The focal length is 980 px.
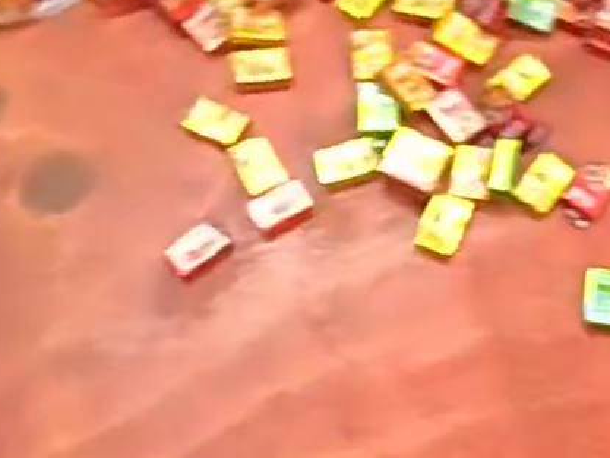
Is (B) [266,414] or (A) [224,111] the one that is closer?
(B) [266,414]

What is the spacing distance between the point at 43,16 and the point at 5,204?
3.67 inches

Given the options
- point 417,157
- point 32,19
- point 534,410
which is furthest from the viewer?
point 32,19

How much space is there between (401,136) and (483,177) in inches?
1.61

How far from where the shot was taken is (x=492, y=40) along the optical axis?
45.2 centimetres

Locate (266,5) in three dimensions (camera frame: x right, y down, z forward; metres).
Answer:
(-0.017, -0.104, 0.463)

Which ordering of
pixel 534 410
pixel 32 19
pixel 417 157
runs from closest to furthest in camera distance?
pixel 534 410 → pixel 417 157 → pixel 32 19

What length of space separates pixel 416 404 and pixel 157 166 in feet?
0.520

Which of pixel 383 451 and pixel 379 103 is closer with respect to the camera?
pixel 383 451

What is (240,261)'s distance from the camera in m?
0.430

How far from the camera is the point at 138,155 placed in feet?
1.487

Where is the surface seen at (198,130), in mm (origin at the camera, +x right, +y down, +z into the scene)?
(-48, -44, 451)

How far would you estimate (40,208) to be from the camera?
450mm

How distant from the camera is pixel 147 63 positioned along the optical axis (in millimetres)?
468

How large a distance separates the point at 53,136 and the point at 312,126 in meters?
0.120

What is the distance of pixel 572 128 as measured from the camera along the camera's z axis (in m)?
0.438

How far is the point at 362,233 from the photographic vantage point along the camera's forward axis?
1.402ft

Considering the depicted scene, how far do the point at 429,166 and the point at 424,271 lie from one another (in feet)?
0.156

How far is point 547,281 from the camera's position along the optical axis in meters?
0.412

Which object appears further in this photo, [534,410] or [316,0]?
[316,0]

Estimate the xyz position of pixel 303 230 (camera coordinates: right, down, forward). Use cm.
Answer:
(0.0, 0.1, 43.1)

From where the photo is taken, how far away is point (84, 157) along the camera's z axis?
0.457 meters

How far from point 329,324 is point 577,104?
15.2cm
